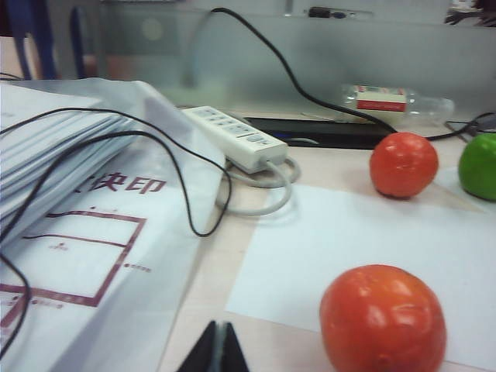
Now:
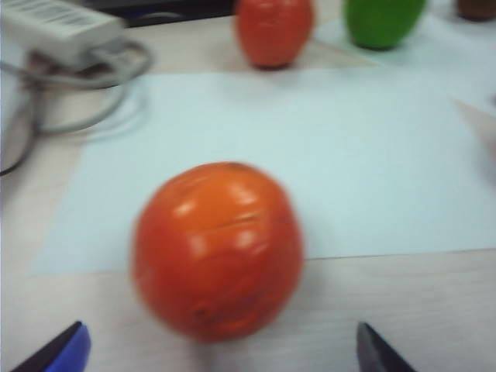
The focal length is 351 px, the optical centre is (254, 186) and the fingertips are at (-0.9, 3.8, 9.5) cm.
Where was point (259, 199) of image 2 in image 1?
[423, 296]
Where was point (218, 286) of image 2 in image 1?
[395, 347]
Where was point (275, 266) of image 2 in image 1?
[433, 346]
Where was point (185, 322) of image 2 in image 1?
[372, 367]
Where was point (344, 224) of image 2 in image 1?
[462, 336]
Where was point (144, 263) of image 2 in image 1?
[338, 321]
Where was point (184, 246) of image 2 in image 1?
[372, 316]
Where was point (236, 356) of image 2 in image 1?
out of view
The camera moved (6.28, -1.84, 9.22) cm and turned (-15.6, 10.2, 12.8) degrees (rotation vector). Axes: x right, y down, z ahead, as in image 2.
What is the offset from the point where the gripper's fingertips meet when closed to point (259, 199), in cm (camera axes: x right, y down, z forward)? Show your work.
Same point in image 1: (423, 296)
Lens distortion: small
Without the rotation = (423, 296) rotated by (15.6, -10.2, -12.8) degrees = (355, 165)
Parallax in x = 355 - 259 = 96 px
Pixels from centre = 355 - 254 = 101 px
Depth = (focal length · move right - pixels from centre · move ahead) / parallax = (351 · 6.28 - 101 · 9.22) / 96 = (2204.28 - 931.22) / 96 = 1273.06 / 96 = 13.3 cm
Right of the camera = (x - centre x) · depth / focal length = (259 - 254) · 13.3 / 351 = 0.2 cm
Down from the camera = (y - centre y) · depth / focal length = (199 - 186) · 13.3 / 351 = 0.5 cm
From the fingertips = (right, down, depth) - fingertips = (0.2, 0.5, 13.3) - (-0.9, 3.8, 9.5) = (1.1, -3.3, 3.8) cm
Between the fingers? no
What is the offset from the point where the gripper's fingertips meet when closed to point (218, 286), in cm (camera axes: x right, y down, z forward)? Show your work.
Same point in image 1: (395, 347)
Lens distortion: small
Without the rotation = (395, 347) rotated by (15.6, -10.2, -12.8) degrees = (338, 213)
Parallax in x = 338 - 218 = 120 px
Pixels from centre = 338 - 254 = 84 px
Depth = (focal length · move right - pixels from centre · move ahead) / parallax = (351 · 6.28 - 84 · 9.22) / 120 = (2204.28 - 774.48) / 120 = 1429.8 / 120 = 11.9 cm
Right of the camera = (x - centre x) · depth / focal length = (218 - 254) · 11.9 / 351 = -1.2 cm
Down from the camera = (y - centre y) · depth / focal length = (286 - 186) · 11.9 / 351 = 3.4 cm
From the fingertips = (right, down, depth) - fingertips = (-1.2, 3.4, 11.9) - (-0.9, 3.8, 9.5) = (-0.3, -0.4, 2.4) cm
Between the fingers? no
